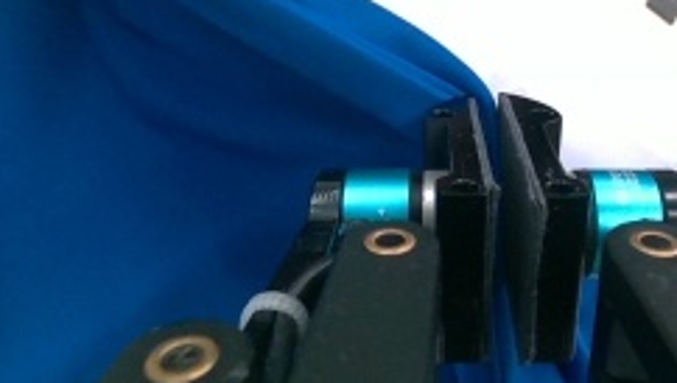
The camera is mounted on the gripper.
[INFO] foreground pick, the spot at pixel (79, 138) vs the spot at pixel (79, 350): spot at pixel (79, 350)
[INFO] the spot at pixel (653, 188) distance from viewpoint (mm): 85
[INFO] the spot at pixel (104, 197) z distance from camera (mm): 157
[INFO] camera depth of the spot at pixel (351, 197) (mm): 93
[INFO] the spot at pixel (130, 135) range from camera (mm): 170
[INFO] dist the spot at pixel (653, 188) to the spot at pixel (130, 135) (mm): 133
[INFO] d(the spot at pixel (104, 197), the spot at pixel (135, 146)) (mm): 18
